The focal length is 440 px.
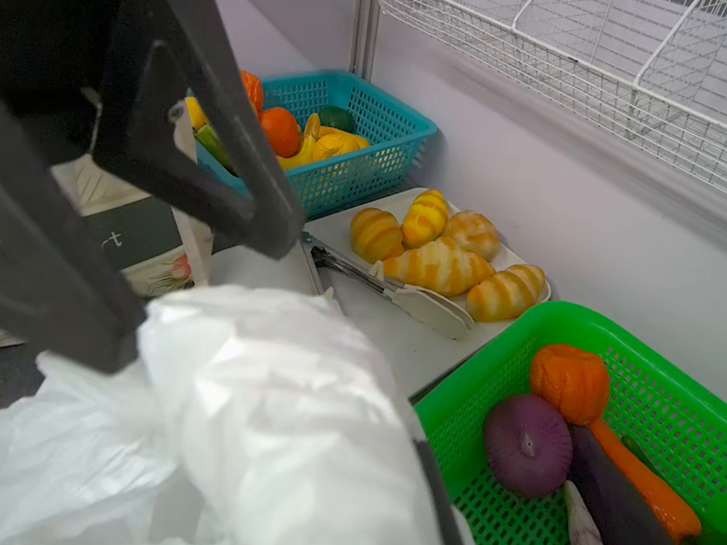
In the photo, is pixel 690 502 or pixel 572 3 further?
pixel 572 3

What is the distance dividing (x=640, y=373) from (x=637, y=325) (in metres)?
0.133

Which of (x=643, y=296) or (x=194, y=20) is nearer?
(x=194, y=20)

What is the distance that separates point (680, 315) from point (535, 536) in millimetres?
274

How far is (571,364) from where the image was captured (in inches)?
15.37

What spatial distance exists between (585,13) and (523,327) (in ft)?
1.073

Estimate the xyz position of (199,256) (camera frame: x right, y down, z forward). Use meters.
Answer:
(-0.161, -0.018, 0.456)

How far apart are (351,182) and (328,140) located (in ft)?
0.214

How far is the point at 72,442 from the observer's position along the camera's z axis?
4.72 inches

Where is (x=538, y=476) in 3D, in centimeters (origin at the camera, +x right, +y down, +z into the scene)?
(14.1, 14.9, 35.8)

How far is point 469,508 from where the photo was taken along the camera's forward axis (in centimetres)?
38.2

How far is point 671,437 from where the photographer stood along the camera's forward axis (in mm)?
392

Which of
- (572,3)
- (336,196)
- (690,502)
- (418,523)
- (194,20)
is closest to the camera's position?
(418,523)

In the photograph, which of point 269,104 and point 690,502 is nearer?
point 690,502

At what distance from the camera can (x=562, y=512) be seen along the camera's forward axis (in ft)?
1.261

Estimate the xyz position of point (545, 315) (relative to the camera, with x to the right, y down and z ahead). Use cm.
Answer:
(17.7, 3.7, 41.8)

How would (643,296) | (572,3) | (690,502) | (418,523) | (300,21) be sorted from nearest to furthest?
(418,523) < (690,502) < (572,3) < (643,296) < (300,21)

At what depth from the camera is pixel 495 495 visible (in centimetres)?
39.0

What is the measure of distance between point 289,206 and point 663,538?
0.385 meters

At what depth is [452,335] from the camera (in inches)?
19.79

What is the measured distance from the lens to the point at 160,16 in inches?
4.13

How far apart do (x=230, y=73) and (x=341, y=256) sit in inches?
16.97

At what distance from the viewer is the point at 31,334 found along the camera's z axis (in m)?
0.089
